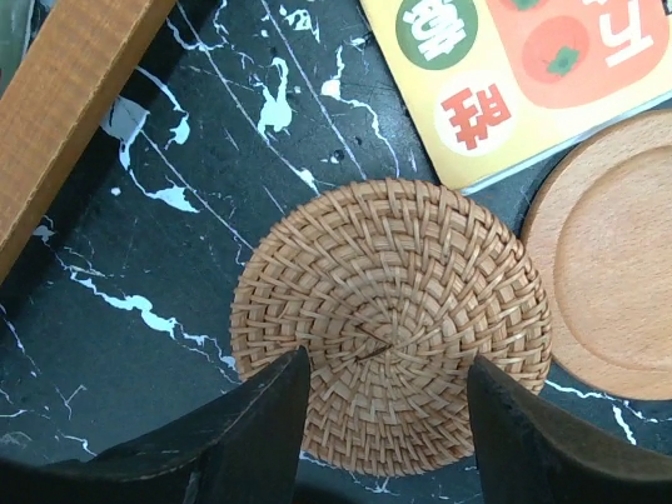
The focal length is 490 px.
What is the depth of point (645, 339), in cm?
15.3
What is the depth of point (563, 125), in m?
0.135
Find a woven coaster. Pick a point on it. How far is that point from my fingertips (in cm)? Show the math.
Where the fingertips would meet: at (385, 365), depth ≈ 14.9 cm
Woven coaster: at (396, 278), depth ≈ 13.9 cm
Forward = object depth - fingertip depth = 13.9 - 14.9 = -1.0 cm
Right of the fingertips ≈ 0.3 cm
Down from the fingertips ≈ -2.6 cm
Total distance = sqrt(forward^2 + right^2 + down^2) = sqrt((-1.0)^2 + 0.3^2 + (-2.6)^2) = 2.8 cm
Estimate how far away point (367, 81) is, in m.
0.144
